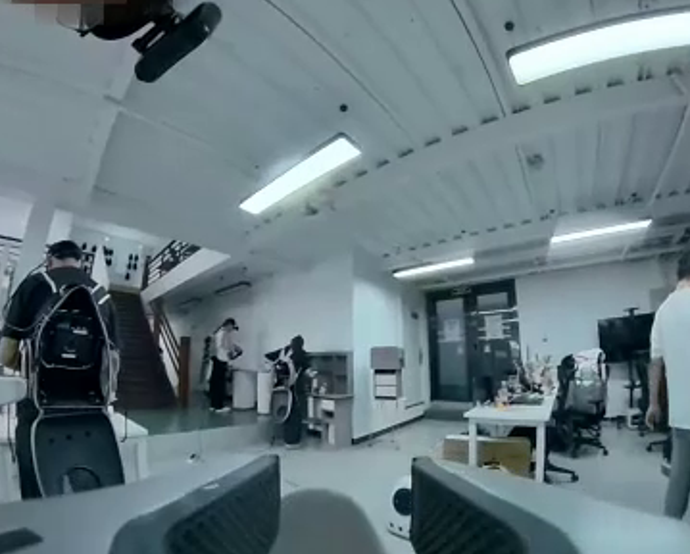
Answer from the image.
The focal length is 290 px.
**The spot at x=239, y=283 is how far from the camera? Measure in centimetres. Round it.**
581

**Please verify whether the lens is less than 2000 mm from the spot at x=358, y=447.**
no

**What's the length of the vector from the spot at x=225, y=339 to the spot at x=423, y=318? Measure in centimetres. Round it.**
390

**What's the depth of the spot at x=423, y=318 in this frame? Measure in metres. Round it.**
5.85

